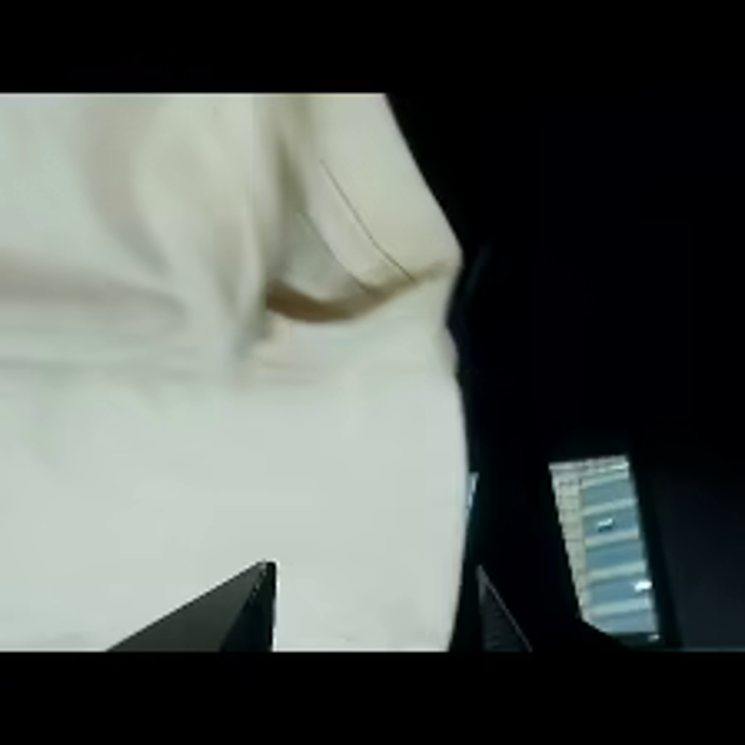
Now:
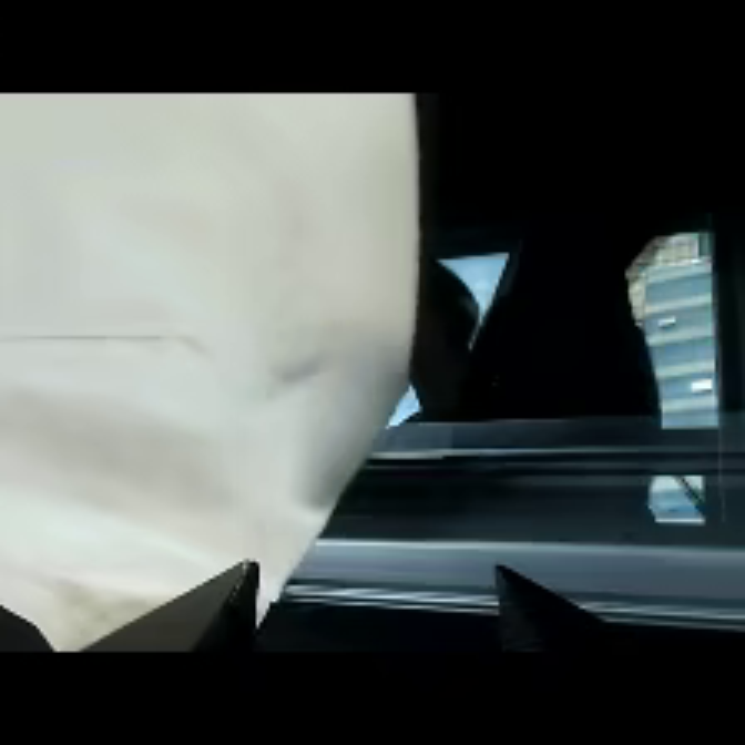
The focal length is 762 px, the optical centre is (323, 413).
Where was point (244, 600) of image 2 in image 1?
on the gripper
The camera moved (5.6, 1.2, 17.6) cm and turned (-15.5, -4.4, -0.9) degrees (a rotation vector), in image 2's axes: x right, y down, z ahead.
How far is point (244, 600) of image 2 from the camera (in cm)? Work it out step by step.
Same point in image 1: it moves with the camera, so can't triangulate
Depth by eye ≈ 17.9 cm
